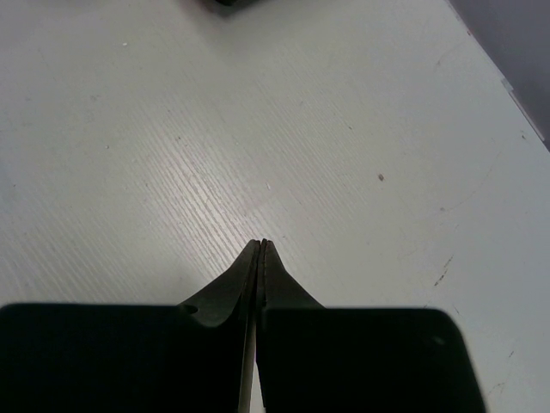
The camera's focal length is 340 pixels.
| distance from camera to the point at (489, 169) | 36.2 cm. |
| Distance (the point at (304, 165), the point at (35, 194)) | 20.8 cm. |
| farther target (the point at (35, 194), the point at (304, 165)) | The point at (304, 165). |
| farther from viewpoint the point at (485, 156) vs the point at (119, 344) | The point at (485, 156). |
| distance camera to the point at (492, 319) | 32.6 cm. |
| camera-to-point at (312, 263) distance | 28.4 cm. |
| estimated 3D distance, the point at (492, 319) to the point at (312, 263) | 19.7 cm. |
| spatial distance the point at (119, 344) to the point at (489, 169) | 41.7 cm. |
